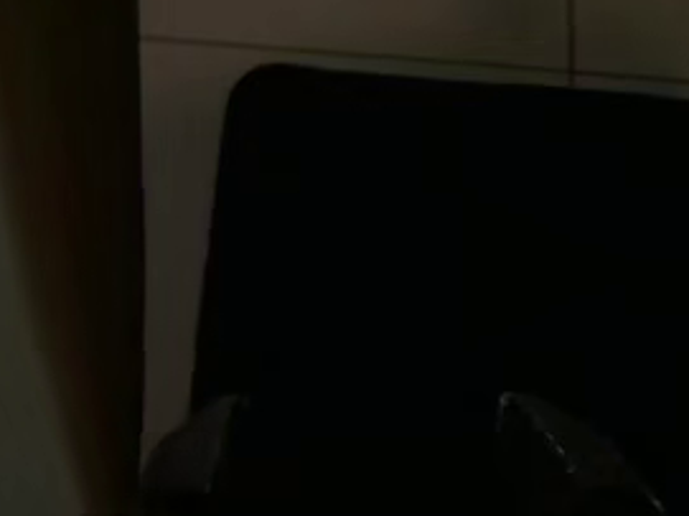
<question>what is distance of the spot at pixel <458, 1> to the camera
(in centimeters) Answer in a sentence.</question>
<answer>The camera sees the spot at pixel <458, 1> at a depth of 83.8 cm.</answer>
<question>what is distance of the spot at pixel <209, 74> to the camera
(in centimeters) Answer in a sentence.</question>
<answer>The camera sees the spot at pixel <209, 74> at a depth of 81.0 cm.</answer>
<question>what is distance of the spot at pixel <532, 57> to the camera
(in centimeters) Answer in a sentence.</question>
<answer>The camera sees the spot at pixel <532, 57> at a depth of 82.3 cm.</answer>
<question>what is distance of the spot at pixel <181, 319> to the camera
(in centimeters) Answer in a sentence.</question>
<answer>The camera sees the spot at pixel <181, 319> at a depth of 73.2 cm.</answer>
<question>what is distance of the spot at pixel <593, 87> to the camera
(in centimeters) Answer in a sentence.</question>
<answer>The camera sees the spot at pixel <593, 87> at a depth of 81.6 cm.</answer>
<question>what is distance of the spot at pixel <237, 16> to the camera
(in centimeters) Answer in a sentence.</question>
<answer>The camera sees the spot at pixel <237, 16> at a depth of 83.0 cm.</answer>
